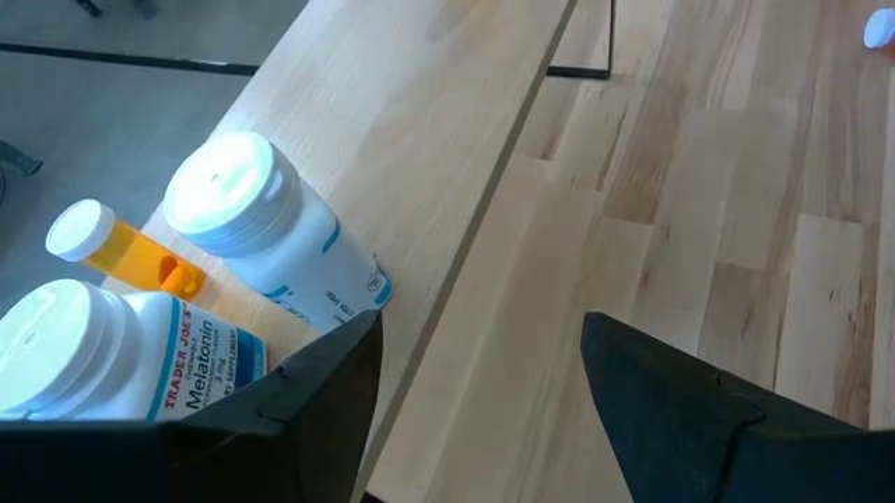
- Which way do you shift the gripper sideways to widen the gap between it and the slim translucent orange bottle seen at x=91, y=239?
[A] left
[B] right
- [B] right
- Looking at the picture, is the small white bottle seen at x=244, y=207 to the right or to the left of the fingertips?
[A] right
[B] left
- [B] left
